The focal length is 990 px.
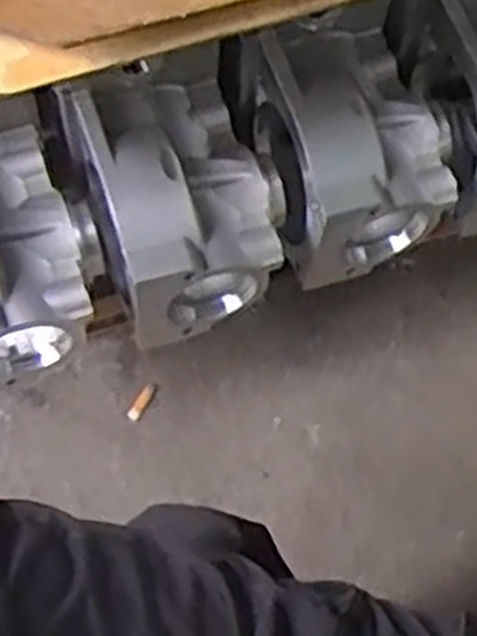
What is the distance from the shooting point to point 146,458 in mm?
1012

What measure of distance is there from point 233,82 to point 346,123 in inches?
4.31

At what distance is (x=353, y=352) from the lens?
1064 mm

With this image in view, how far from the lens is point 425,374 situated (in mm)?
1056

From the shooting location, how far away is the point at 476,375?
3.442 ft

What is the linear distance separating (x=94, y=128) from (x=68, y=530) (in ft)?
1.71

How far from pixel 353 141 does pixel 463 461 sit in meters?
0.39

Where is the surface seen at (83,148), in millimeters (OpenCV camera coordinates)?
(-129, -140, 835)

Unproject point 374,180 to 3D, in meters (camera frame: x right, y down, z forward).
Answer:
(0.107, -0.108, 0.800)

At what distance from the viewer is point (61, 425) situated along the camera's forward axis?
1.03 meters

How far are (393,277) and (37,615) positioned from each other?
0.81 metres

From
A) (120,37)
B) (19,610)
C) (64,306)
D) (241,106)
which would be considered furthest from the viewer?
(241,106)

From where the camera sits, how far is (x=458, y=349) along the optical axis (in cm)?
106.3

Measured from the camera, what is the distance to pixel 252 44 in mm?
835

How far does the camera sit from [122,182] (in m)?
0.78

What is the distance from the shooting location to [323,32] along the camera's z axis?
0.84m

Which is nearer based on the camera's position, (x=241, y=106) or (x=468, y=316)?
(x=241, y=106)

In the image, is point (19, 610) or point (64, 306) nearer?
point (19, 610)

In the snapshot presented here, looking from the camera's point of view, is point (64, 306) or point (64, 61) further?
point (64, 306)

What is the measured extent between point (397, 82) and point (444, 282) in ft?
0.87

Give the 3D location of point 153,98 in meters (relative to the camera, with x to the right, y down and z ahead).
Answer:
(-0.072, -0.183, 0.851)

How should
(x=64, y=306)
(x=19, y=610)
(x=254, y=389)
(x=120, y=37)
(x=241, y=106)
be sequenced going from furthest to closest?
(x=254, y=389), (x=241, y=106), (x=64, y=306), (x=120, y=37), (x=19, y=610)

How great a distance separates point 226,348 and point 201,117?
0.31 meters
